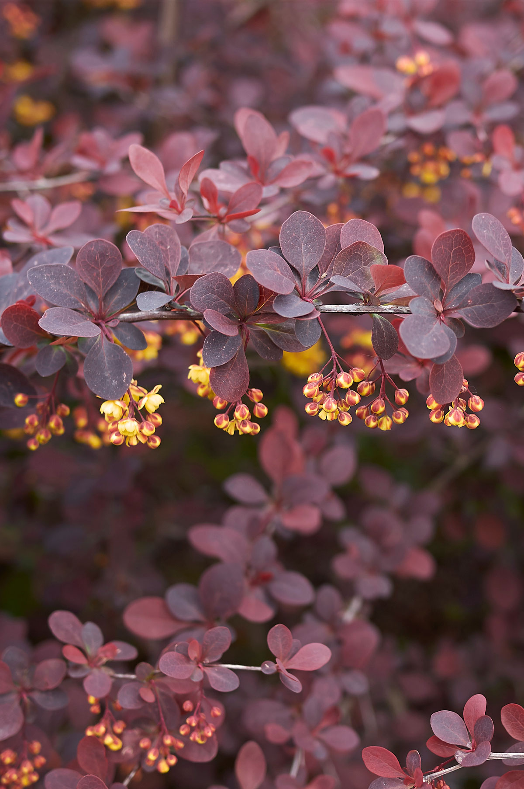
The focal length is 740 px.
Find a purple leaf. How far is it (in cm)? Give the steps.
Pixel: (302, 241)
Endpoints: (301, 210), (303, 279)
Apparent span = √((303 - 301)² + (279 - 210)²) = 69 px
Physical span ≈ 1.9 cm
Distance = focal length · physical span / apparent span = 740 · 1.9 / 69 = 20.4 cm
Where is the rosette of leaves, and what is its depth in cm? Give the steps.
Pixel: (447, 308)
Endpoints: (438, 401), (457, 228)
Apparent span = √((457 - 438)² + (401 - 228)²) = 174 px
Physical span ≈ 4.9 cm
Distance = focal length · physical span / apparent span = 740 · 4.9 / 174 = 20.8 cm
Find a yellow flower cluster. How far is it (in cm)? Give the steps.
Pixel: (129, 420)
Endpoints: (117, 445), (157, 384)
Apparent span = √((157 - 117)² + (445 - 384)²) = 73 px
Physical span ≈ 2.1 cm
Distance = focal length · physical span / apparent span = 740 · 2.1 / 73 = 21.3 cm
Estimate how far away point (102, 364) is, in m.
0.209
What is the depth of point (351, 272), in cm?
21.0
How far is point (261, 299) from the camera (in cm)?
21.3
